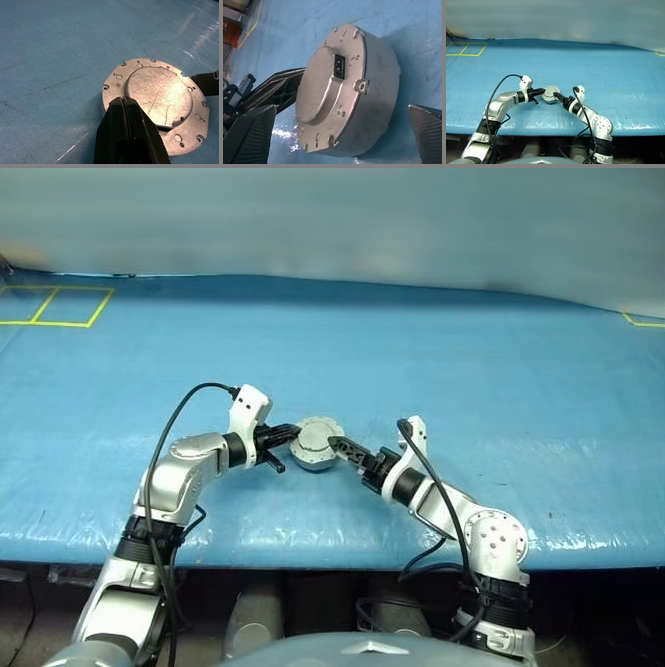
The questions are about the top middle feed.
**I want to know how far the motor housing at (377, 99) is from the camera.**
The depth of the motor housing at (377, 99) is 11.0cm.

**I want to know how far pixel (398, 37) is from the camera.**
The depth of pixel (398, 37) is 15.4cm.

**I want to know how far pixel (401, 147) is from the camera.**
The depth of pixel (401, 147) is 12.5cm.

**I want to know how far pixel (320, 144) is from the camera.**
The depth of pixel (320, 144) is 12.1cm.

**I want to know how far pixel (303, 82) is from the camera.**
The depth of pixel (303, 82) is 15.4cm.

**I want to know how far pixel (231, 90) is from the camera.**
The depth of pixel (231, 90) is 18.0cm.

